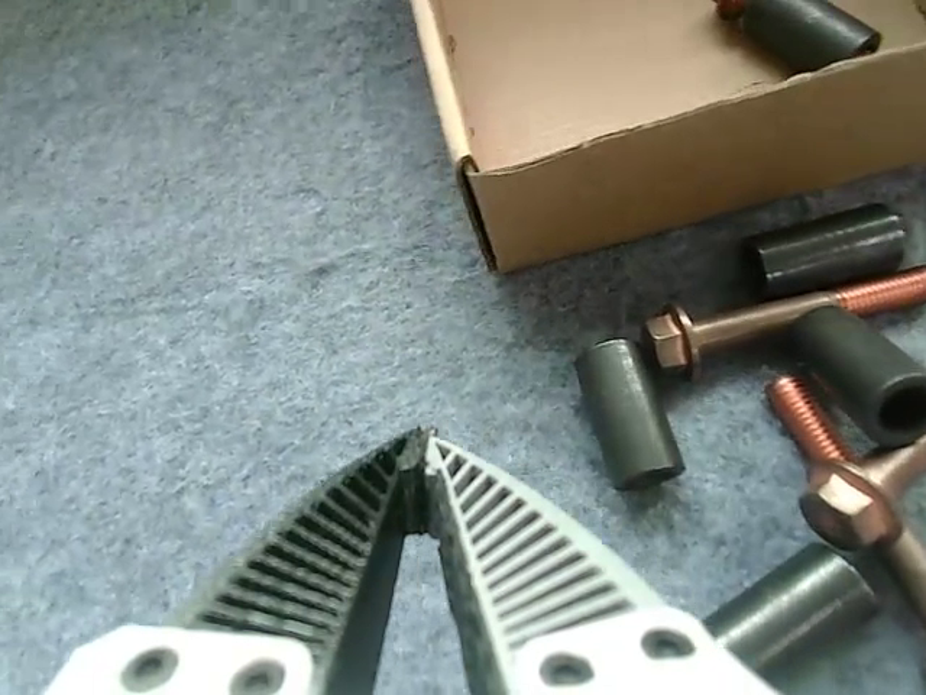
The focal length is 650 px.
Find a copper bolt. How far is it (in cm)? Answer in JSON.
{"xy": [850, 506], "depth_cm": 13.1}
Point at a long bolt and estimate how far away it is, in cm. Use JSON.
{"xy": [891, 474], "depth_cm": 13.7}
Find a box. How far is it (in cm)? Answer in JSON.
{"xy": [567, 158], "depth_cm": 15.0}
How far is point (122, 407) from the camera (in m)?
0.210
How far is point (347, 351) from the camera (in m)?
0.198
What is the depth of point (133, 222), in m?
0.240
